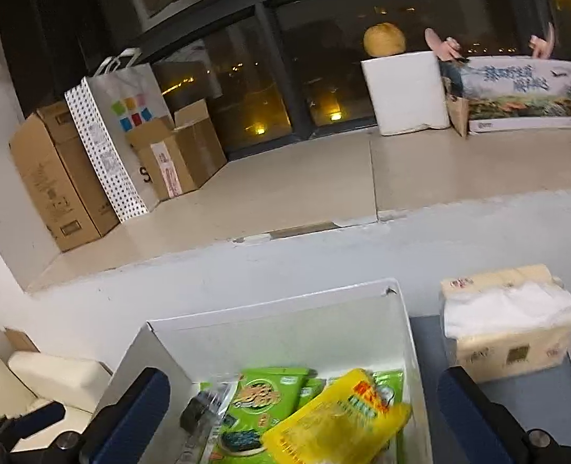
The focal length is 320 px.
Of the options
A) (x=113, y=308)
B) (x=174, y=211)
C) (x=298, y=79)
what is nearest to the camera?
(x=113, y=308)

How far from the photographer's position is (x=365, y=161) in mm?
568

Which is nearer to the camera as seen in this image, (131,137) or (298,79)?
(131,137)

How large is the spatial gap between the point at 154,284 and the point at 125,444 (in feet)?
1.567

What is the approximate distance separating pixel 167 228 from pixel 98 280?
0.172 m

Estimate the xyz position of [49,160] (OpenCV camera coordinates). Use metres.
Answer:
(-0.600, -0.207, 0.653)

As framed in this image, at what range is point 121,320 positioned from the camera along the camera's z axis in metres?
0.592

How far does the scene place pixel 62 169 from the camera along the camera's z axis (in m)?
0.663

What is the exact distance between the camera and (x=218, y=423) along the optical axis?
11.25 inches

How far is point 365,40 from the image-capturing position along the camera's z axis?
24.99 inches

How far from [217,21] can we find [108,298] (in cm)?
76.0

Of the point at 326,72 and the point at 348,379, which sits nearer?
the point at 348,379

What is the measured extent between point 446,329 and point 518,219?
0.642 feet

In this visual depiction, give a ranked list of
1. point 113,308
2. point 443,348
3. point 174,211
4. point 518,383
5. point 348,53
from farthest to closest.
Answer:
point 348,53 > point 174,211 > point 113,308 > point 443,348 > point 518,383

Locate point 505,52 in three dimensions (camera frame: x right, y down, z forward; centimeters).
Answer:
(58.3, -52.2, 63.7)

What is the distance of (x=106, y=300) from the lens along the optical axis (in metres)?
0.569

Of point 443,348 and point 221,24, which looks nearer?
point 443,348

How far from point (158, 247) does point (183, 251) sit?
0.289 feet

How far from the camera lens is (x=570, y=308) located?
0.198 m

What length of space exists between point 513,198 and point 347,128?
0.587 metres

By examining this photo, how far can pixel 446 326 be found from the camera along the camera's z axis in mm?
248

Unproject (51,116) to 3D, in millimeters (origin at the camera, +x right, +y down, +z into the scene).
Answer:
(-584, -313, 621)

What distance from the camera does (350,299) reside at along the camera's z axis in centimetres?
28.9
